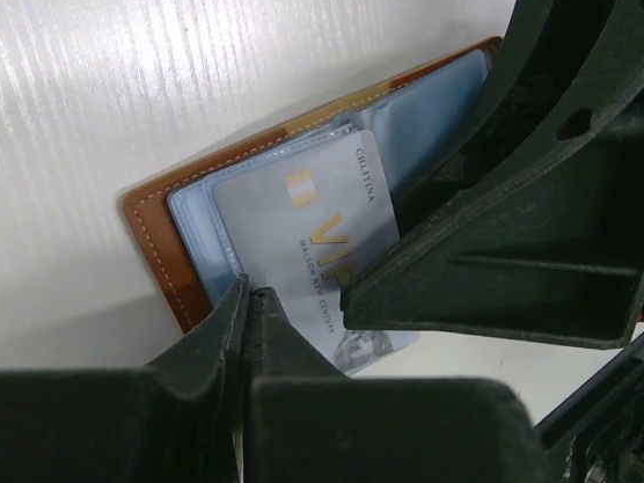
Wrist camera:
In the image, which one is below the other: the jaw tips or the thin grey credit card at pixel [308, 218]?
The jaw tips
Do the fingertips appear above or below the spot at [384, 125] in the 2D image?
Below
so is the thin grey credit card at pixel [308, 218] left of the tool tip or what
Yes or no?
No
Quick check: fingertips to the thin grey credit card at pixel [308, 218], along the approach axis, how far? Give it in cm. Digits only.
2.0
